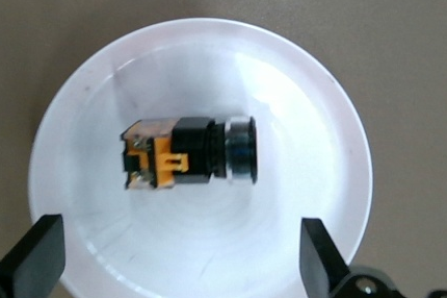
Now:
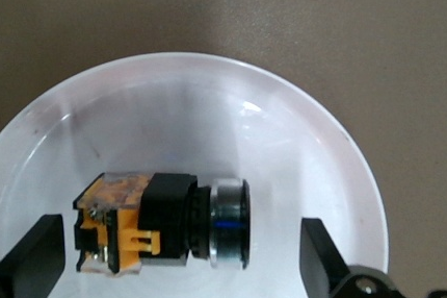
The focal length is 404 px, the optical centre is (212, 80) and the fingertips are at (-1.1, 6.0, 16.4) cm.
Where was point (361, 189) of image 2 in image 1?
[349, 125]
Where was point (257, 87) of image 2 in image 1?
[260, 44]
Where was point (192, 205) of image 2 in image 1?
[211, 135]
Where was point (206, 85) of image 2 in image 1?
[219, 45]
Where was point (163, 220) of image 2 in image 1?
[190, 146]
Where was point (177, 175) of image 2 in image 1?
[198, 118]
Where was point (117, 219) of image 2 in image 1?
[155, 146]
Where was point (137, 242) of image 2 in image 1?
[171, 163]
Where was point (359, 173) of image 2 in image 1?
[345, 111]
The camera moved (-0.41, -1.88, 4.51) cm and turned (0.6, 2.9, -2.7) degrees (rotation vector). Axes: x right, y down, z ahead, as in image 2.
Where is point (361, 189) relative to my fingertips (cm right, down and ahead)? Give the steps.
Match in image 1: (349, 125)
Lens distortion: small
With the camera's turn undone = (349, 125) rotated by (-0.6, -2.9, 2.7) degrees = (324, 134)
Disparity in y = 134 - 189 = -55 px
Pixels from centre = 134 - 80 = 54 px
Depth = (focal length * move down - pixels from centre * move ahead) / disparity = (404 * (-1.88) - 54 * 4.51) / (-55) = (-759.52 - 243.54) / (-55) = -1003.06 / (-55) = 18.2 cm
Right of the camera = (x - centre x) * depth / focal length = (361 - 212) * 18.2 / 404 = 6.7 cm
Down from the camera = (y - centre y) * depth / focal length = (189 - 80) * 18.2 / 404 = 4.9 cm
From the fingertips = (right, down, depth) - fingertips = (6.7, 4.9, 18.2) - (-1.1, 6.0, 16.4) = (7.8, -1.1, 1.8) cm
Between the fingers? no
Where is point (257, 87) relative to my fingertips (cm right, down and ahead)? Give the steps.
Match in image 1: (260, 44)
Lens distortion: small
With the camera's turn undone = (260, 44) rotated by (-0.6, -2.9, 2.7) degrees = (241, 50)
Disparity in y = 50 - 87 = -37 px
Pixels from centre = 50 - 80 = -30 px
Depth = (focal length * move down - pixels from centre * move ahead) / disparity = (404 * (-1.88) - (-30) * 4.51) / (-37) = (-759.52 - (-135.3)) / (-37) = -624.22 / (-37) = 16.9 cm
Right of the camera = (x - centre x) * depth / focal length = (257 - 212) * 16.9 / 404 = 1.9 cm
Down from the camera = (y - centre y) * depth / focal length = (87 - 80) * 16.9 / 404 = 0.3 cm
From the fingertips = (right, down, depth) - fingertips = (1.9, 0.3, 16.9) - (-1.1, 6.0, 16.4) = (3.0, -5.7, 0.5) cm
Between the fingers? no
